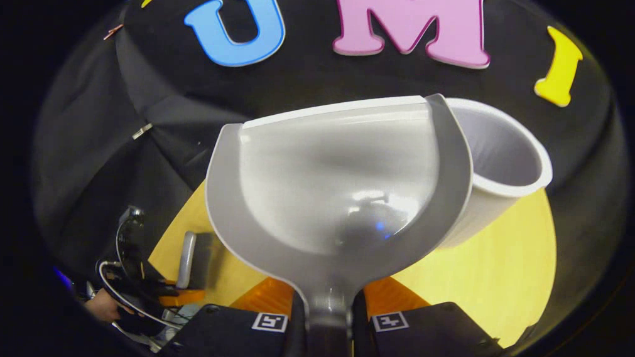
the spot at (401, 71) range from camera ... 405 millimeters
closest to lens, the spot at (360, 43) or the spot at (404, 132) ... the spot at (404, 132)
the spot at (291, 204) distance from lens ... 158 millimeters
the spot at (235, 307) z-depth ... 74 millimeters
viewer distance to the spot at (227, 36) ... 381 millimeters
